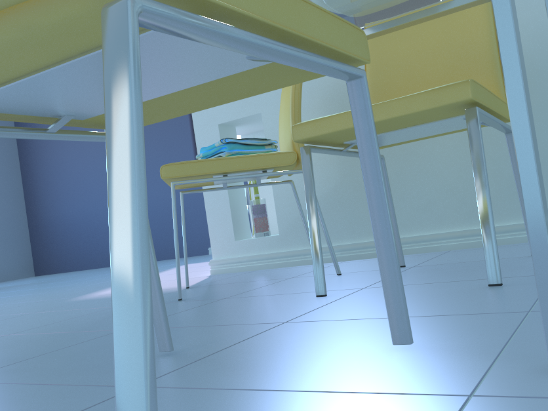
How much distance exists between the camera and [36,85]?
1.79 ft

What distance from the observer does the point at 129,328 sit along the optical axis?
309mm

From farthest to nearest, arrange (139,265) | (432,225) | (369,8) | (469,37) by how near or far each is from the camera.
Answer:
1. (432,225)
2. (469,37)
3. (369,8)
4. (139,265)

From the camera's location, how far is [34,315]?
179 cm

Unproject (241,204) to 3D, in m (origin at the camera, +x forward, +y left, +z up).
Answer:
(2.49, 0.14, 0.00)

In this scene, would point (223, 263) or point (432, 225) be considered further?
point (223, 263)

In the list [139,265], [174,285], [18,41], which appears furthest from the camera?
[174,285]

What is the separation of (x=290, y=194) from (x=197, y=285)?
20.5 inches

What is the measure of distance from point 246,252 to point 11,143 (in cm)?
510

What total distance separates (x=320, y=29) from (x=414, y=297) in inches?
24.6

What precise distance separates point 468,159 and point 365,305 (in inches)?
41.2

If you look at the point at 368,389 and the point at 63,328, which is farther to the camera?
the point at 63,328

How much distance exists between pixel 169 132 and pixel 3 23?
510cm

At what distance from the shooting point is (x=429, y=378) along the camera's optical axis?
1.81ft

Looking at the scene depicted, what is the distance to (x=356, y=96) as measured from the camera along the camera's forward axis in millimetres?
674

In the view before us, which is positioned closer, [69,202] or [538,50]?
[538,50]

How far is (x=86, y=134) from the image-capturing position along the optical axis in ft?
2.51

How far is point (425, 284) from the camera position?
1203mm

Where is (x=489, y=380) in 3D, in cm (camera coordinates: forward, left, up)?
(52, -19, -16)

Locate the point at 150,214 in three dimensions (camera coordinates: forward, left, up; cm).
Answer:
(559, 119, -8)

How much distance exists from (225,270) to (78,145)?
13.7 ft

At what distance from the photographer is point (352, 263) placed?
201 centimetres

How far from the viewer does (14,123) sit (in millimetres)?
6596
